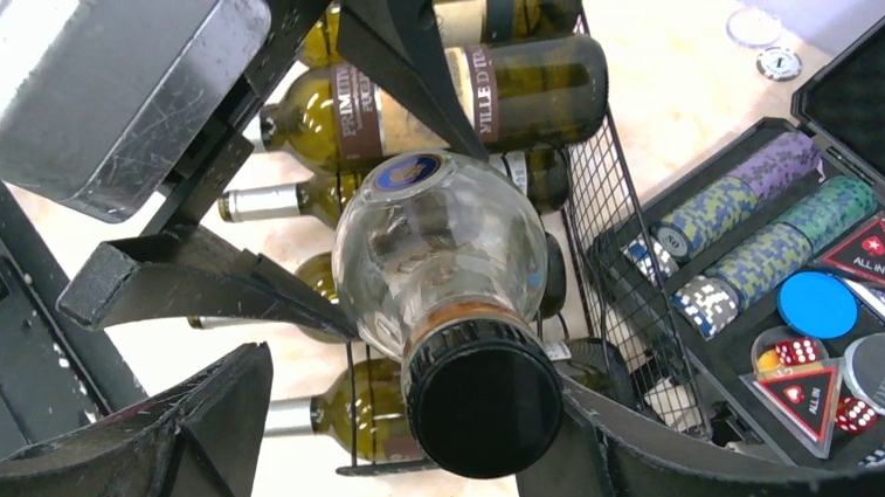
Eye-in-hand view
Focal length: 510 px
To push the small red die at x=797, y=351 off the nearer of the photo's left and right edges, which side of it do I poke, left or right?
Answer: left
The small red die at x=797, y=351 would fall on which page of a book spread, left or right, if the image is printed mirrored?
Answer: left
